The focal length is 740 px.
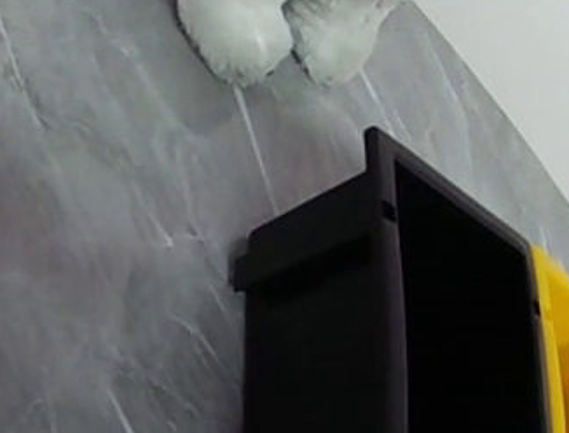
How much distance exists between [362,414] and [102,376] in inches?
3.37

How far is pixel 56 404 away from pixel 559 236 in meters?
0.491

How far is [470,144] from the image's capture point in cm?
52.2

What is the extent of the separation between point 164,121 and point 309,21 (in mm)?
116

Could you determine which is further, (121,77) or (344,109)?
(344,109)

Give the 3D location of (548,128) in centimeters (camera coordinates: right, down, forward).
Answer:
(23.2, -8.0, 60.2)

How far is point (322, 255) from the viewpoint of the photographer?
0.258m

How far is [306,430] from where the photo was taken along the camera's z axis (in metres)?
0.237

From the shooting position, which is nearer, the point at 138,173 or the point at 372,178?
the point at 372,178

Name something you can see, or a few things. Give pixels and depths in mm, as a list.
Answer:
- black bin [311,419]: 238 mm

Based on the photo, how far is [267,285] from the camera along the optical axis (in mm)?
279

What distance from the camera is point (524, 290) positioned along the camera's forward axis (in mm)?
314

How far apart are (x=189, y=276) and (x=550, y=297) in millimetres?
194

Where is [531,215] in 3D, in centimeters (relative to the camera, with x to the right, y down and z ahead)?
(19.8, -0.5, 56.0)

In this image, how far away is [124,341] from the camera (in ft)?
0.802

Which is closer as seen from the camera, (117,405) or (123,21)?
(117,405)

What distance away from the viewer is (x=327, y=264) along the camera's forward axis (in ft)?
0.851

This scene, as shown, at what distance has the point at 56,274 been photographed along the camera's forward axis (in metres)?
0.235
